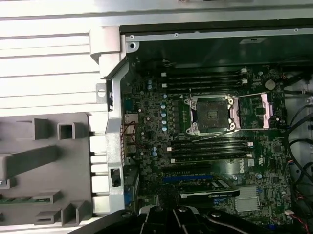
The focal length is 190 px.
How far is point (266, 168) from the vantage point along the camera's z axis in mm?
364

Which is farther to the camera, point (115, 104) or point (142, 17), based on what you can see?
point (142, 17)

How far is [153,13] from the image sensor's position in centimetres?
39.0

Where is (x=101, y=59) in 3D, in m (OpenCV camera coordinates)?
(-0.060, -0.067, 0.217)

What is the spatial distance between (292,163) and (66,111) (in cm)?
43.9

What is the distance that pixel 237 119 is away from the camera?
0.355 metres

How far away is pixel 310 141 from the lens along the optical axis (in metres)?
0.378

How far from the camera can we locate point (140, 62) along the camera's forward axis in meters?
0.312

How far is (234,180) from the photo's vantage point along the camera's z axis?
363 mm

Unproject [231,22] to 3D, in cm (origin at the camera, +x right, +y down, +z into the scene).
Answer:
(8.5, -10.8, 21.6)

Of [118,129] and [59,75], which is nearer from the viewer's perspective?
[118,129]

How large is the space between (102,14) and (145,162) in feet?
1.003

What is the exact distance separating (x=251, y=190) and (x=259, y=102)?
16.6 centimetres

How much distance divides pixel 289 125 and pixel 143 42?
301 mm

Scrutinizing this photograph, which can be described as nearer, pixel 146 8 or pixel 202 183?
pixel 202 183

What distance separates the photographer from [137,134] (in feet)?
1.170

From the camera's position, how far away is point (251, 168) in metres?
0.364
